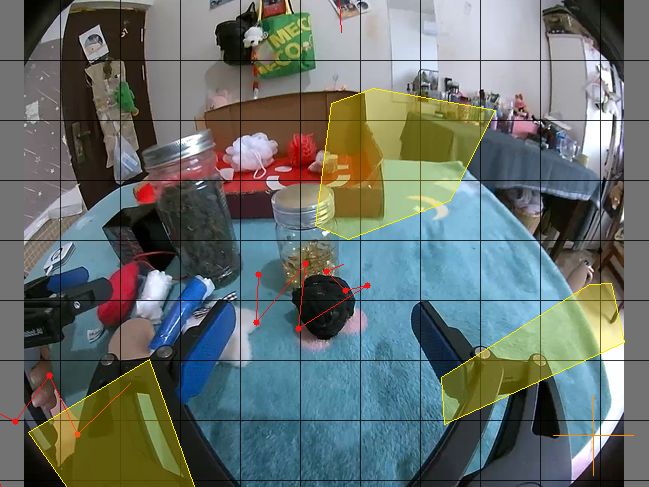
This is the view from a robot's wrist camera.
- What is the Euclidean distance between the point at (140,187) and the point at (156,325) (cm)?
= 24.3
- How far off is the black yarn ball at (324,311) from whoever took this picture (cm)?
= 13.2
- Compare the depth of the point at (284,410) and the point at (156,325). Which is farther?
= point at (156,325)
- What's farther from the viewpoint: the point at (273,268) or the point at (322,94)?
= point at (322,94)
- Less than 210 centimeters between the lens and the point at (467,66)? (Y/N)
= Y.
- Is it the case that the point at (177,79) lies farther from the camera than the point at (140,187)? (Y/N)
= Y.
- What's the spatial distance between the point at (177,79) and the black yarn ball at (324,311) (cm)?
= 183.7
